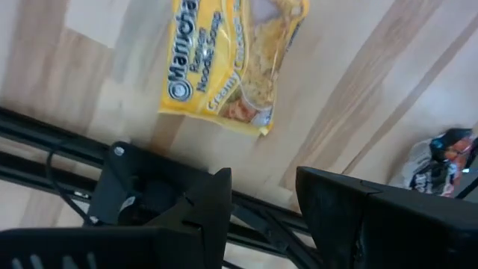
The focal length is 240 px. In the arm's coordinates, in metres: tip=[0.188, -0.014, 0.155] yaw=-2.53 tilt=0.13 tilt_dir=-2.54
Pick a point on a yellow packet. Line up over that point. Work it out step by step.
Yellow packet: pixel (231, 34)
Where the gripper would land: (235, 112)
Gap right in the image ≈ -0.002 m
Gap up in the image ≈ 0.066 m
Image right, in the arm's axes = (cos(yaw), sin(yaw)) = (cos(-2.53), sin(-2.53)) = (-0.819, -0.574)
Image up, in the arm's axes = (-sin(yaw), cos(yaw)) = (0.574, -0.819)
Move = gap right × image right + gap up × image up = -0.002 × (-0.819, -0.574) + 0.066 × (0.574, -0.819) = (0.040, -0.053) m
Target = tip + move = (0.188, -0.014) + (0.040, -0.053) = (0.228, -0.067) m
Distance to move = √(0.040² + (-0.053)²) = 0.066 m
Lined up already (within 0.02 m)? 0.066 ≥ 0.02, so no
